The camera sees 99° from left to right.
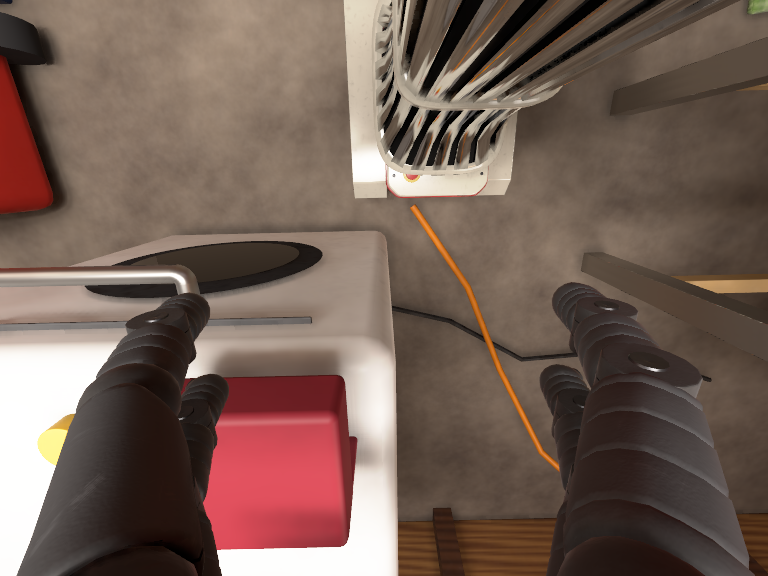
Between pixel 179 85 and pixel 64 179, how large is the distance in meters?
0.524

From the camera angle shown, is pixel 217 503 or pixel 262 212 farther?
pixel 262 212

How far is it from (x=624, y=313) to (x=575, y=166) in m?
1.231

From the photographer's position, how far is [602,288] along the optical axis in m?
1.247

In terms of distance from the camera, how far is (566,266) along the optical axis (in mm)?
1217

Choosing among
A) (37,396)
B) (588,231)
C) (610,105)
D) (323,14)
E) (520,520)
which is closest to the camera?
(37,396)

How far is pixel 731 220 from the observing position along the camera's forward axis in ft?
3.821

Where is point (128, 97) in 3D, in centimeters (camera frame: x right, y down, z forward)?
(-80.2, -59.8, 102.3)

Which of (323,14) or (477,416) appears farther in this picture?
(477,416)

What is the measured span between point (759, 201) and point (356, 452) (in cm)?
162.6

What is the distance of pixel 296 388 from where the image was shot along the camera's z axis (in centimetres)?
27.9

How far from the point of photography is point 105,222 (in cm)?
115.1

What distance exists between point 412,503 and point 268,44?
1.972m

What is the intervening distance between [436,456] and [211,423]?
63.44 inches

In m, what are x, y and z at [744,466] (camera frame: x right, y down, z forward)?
(1.718, 0.850, 1.553)

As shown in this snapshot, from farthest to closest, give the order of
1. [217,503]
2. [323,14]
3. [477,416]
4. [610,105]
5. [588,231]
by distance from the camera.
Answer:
[477,416]
[588,231]
[610,105]
[323,14]
[217,503]

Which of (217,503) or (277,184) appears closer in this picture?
(217,503)

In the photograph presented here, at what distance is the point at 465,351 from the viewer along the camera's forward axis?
1.334 meters

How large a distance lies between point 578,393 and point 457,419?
57.47 inches

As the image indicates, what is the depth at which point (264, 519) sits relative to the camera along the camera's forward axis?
11.06 inches

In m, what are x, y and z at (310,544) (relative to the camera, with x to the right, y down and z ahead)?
(-0.066, 0.230, 0.292)

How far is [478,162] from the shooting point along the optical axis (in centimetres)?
84.2

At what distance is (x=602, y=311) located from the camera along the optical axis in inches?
3.85
